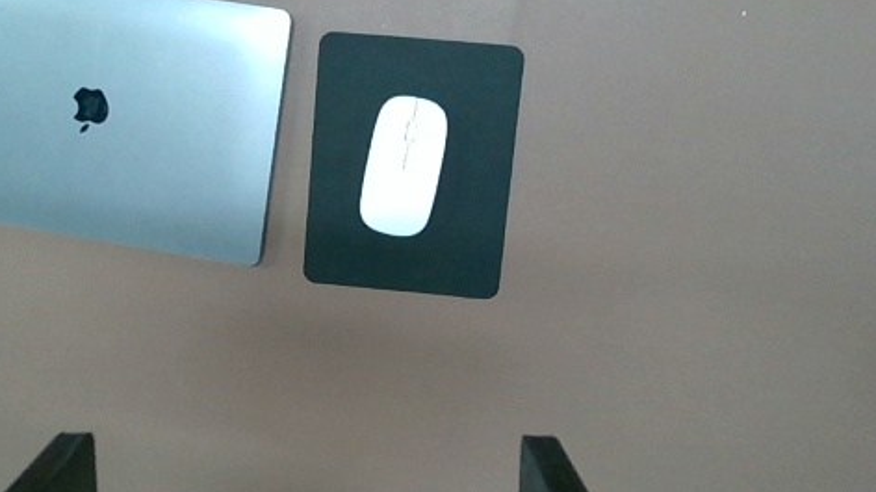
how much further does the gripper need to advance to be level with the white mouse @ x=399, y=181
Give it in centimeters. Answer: about 42.6 cm
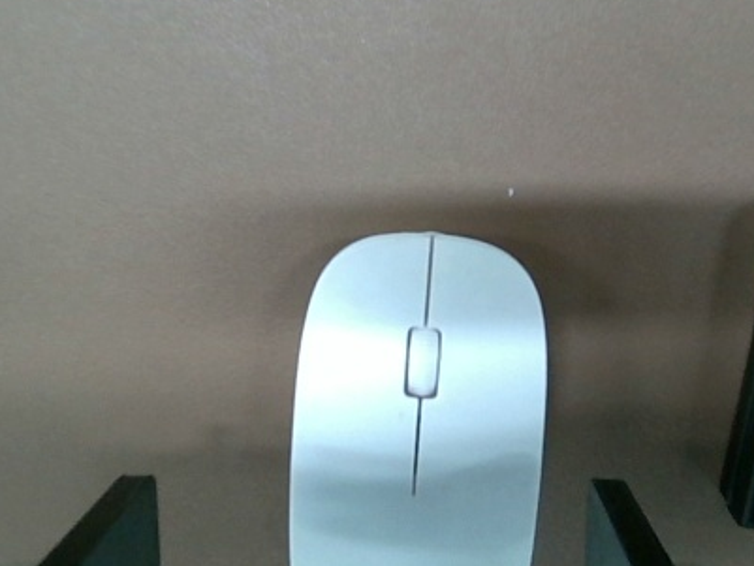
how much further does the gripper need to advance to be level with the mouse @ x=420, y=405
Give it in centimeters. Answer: about 0.5 cm
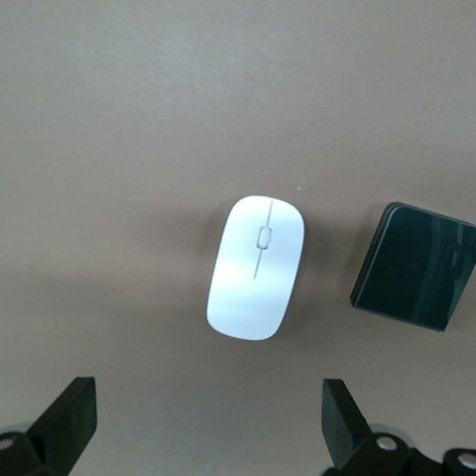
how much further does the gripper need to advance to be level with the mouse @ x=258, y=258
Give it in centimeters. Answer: about 11.7 cm
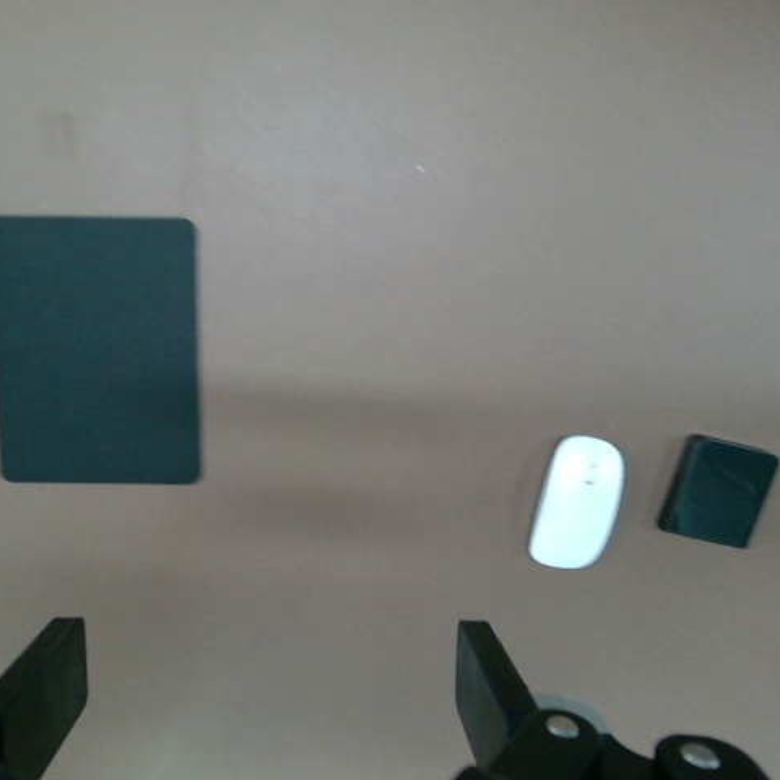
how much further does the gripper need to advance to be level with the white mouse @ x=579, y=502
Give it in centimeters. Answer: about 33.3 cm
